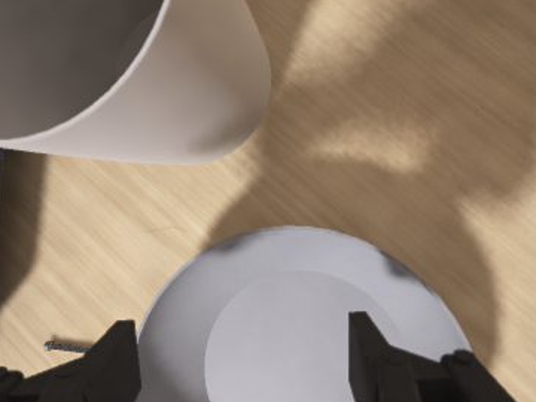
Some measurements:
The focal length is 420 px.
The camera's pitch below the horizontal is 77°.
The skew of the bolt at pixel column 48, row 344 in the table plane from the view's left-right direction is 3°.
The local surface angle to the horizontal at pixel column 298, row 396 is 0°.
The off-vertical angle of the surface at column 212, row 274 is 40°.
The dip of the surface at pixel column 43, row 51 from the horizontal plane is 87°.
